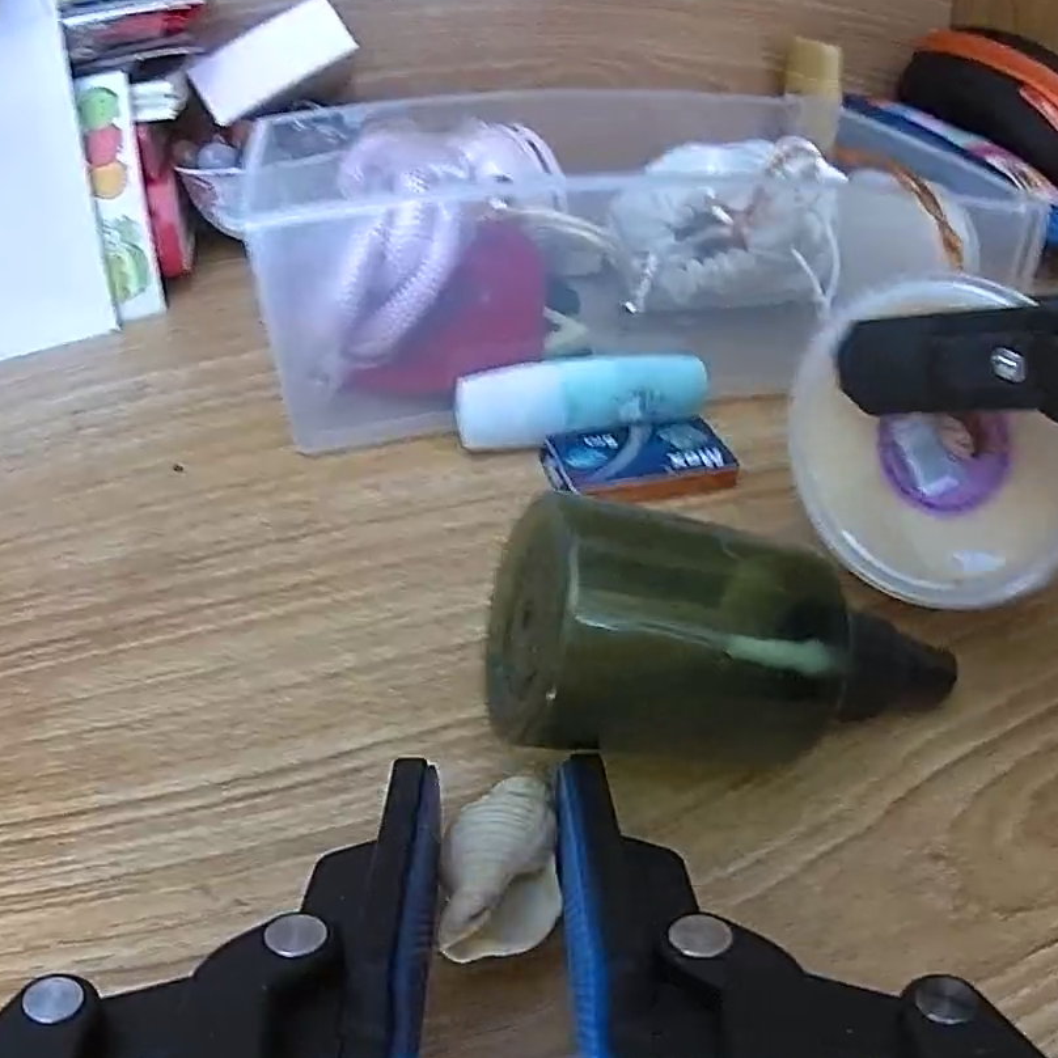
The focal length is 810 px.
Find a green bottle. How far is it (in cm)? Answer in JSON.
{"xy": [637, 634], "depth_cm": 11.0}
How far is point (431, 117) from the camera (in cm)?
29.5
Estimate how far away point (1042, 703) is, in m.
0.15
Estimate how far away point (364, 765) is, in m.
0.15
